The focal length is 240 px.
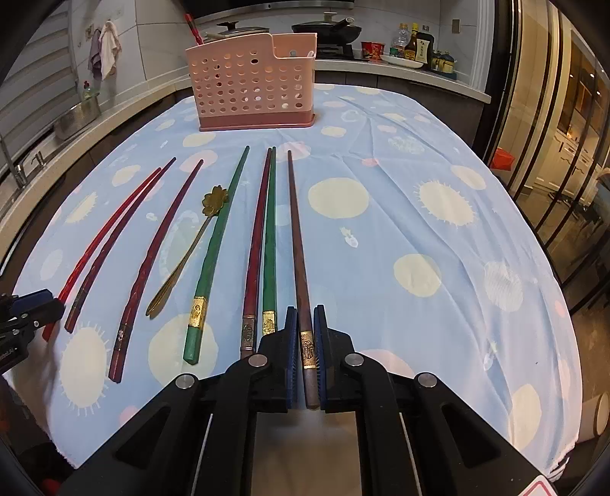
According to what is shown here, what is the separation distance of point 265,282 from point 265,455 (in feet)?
0.324

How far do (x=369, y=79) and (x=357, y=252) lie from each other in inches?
33.66

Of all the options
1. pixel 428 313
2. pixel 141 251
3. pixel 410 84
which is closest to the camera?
pixel 428 313

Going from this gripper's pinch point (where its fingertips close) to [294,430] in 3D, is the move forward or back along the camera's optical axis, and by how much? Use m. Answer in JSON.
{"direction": "back", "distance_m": 0.040}

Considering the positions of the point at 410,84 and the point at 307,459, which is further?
the point at 410,84

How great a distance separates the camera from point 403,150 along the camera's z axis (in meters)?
0.257

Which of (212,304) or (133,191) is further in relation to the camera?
(133,191)

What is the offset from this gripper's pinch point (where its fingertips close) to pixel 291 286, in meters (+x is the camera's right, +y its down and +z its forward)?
(-0.010, -0.019, 0.011)

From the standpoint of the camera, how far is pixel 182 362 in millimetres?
108

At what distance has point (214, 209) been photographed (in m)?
0.181

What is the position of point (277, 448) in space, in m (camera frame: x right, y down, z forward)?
(-0.014, 0.089, 0.083)

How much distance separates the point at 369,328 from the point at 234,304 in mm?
78

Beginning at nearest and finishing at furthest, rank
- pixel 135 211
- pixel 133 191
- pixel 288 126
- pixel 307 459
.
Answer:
pixel 307 459
pixel 135 211
pixel 133 191
pixel 288 126

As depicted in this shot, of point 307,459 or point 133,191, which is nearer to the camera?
point 307,459

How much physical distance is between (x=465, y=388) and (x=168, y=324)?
17.7cm

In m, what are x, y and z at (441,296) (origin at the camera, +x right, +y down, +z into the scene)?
(0.086, 0.025, 0.132)

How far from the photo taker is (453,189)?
209 millimetres

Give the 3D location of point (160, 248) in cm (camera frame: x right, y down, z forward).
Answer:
(-11.4, -0.7, 16.0)

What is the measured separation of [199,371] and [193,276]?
64 millimetres

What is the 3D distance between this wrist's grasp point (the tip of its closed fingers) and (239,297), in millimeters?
43

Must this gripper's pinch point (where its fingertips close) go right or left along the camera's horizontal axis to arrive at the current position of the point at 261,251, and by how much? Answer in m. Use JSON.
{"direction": "left", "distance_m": 0.031}

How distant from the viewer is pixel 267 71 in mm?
237

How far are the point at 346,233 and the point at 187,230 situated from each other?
0.408 feet

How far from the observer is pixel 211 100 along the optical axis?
27.7 cm

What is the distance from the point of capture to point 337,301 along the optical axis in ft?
0.437

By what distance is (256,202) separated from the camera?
191 mm

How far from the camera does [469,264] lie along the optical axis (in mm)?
147
